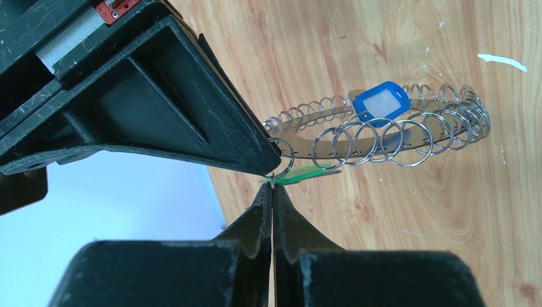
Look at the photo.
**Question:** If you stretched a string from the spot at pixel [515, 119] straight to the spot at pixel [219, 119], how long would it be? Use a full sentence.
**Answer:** Measured point to point, the spot at pixel [515, 119] and the spot at pixel [219, 119] are 23.4 centimeters apart.

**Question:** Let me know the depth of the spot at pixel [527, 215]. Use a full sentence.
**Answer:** From where the picture was taken, the spot at pixel [527, 215] is about 23.2 centimeters away.

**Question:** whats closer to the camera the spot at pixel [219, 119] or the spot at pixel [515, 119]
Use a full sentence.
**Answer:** Between the spot at pixel [219, 119] and the spot at pixel [515, 119], the one closer to the camera is the spot at pixel [219, 119].

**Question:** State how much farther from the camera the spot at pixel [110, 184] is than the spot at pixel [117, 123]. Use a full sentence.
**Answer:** From the viewpoint, the spot at pixel [110, 184] is farther than the spot at pixel [117, 123] by approximately 45.7 centimeters.

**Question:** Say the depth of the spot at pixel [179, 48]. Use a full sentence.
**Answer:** The distance between the lens and the spot at pixel [179, 48] is 12.0 centimeters.

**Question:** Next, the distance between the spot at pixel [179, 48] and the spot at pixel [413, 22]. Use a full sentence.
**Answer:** The distance of the spot at pixel [179, 48] from the spot at pixel [413, 22] is about 22.1 centimeters.

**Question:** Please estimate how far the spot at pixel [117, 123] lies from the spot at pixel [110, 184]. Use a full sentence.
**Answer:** distance from the spot at pixel [117, 123] to the spot at pixel [110, 184] is roughly 54.1 centimeters

